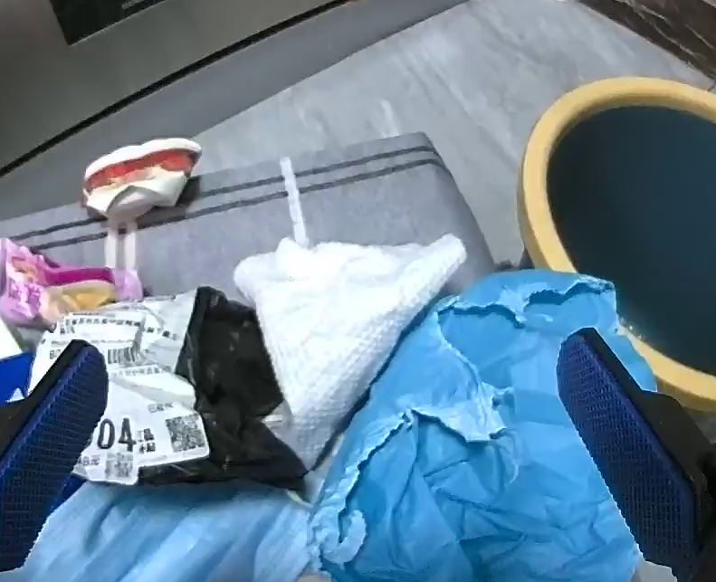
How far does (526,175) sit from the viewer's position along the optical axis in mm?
312

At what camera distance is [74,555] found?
20.1 centimetres

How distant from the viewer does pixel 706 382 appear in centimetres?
24.1

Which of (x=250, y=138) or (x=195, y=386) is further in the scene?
(x=250, y=138)

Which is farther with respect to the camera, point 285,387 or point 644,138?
point 644,138

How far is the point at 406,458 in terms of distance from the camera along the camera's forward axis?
0.792ft

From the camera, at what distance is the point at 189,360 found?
0.223 m

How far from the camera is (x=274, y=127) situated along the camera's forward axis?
2.427 feet

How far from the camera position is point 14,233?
0.363 meters

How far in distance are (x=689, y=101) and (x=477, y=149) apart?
1.176ft

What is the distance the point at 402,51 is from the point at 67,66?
51.0 cm

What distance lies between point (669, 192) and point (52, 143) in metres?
0.674

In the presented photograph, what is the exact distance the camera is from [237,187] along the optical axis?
375mm

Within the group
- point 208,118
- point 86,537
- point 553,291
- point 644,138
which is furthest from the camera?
point 208,118

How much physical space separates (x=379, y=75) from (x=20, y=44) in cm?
51.1

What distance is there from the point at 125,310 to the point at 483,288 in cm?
16.5

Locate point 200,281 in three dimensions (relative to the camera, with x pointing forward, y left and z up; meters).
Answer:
(0.339, 0.098, 0.004)

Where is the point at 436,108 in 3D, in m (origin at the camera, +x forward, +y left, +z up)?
(0.743, -0.112, 0.252)

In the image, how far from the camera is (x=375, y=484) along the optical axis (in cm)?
23.7

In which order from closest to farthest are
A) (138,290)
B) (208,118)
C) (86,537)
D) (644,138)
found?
(86,537) → (138,290) → (644,138) → (208,118)

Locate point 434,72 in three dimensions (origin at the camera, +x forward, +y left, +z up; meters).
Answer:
(0.786, -0.117, 0.323)

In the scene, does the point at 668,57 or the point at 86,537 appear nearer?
the point at 86,537

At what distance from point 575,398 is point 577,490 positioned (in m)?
0.153
